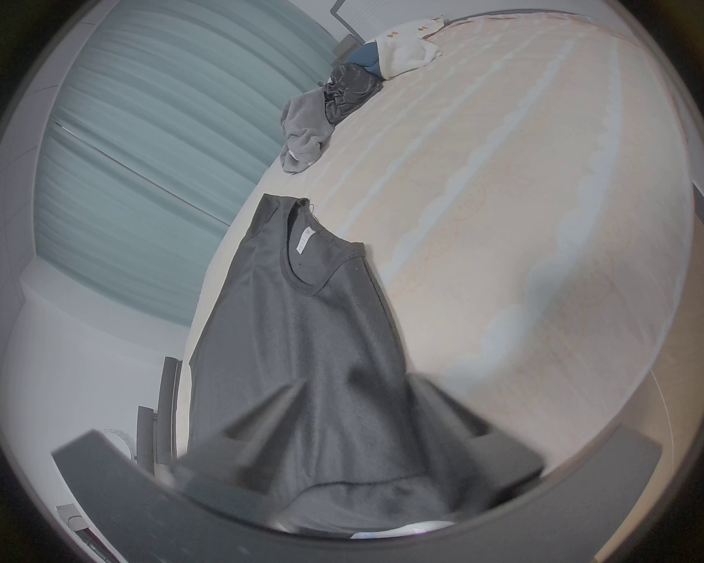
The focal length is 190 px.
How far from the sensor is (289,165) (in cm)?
39.0

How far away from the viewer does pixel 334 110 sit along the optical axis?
1.185ft

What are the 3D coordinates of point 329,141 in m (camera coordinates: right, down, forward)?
(-0.047, -0.306, 0.357)

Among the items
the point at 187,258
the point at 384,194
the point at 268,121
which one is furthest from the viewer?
the point at 187,258

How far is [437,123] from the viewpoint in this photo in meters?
0.146

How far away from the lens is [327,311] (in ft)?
0.475

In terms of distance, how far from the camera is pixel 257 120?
1017 millimetres

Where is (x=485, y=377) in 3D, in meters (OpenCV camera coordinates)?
(0.057, 0.041, 0.066)

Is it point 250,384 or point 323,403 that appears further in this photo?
point 250,384

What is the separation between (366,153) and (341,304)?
0.648 ft

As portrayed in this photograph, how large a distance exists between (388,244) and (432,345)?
75 millimetres

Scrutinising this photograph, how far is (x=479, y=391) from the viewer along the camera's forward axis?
6.6 cm

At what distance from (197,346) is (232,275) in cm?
30.7

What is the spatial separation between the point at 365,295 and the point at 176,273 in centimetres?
231.1

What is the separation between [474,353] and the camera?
2.87 inches

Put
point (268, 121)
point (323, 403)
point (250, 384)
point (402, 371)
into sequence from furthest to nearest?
point (268, 121) > point (250, 384) > point (323, 403) > point (402, 371)

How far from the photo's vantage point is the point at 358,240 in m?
0.159

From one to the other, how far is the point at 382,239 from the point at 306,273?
8.9 cm

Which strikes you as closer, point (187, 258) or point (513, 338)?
point (513, 338)

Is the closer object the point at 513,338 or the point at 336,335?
the point at 513,338

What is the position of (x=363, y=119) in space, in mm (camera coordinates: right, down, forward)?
(22, -297, 283)

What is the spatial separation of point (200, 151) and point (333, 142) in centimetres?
142.9

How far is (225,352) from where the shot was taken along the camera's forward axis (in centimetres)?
27.3
